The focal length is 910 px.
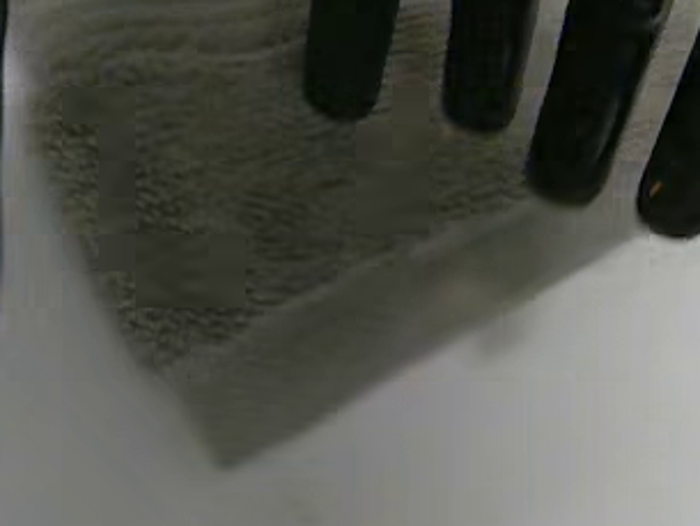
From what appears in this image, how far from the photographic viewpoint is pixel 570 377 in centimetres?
21.6

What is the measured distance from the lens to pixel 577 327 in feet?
0.723

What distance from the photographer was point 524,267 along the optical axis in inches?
8.54

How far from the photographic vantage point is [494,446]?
0.666ft

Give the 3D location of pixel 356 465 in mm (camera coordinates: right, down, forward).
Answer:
(1, 43, 190)

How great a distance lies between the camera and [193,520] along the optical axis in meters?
0.174

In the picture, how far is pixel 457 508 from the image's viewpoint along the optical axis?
0.644 ft

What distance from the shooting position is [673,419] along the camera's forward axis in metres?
0.228

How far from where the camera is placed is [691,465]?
22.7 centimetres

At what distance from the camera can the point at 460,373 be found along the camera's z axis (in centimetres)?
20.4
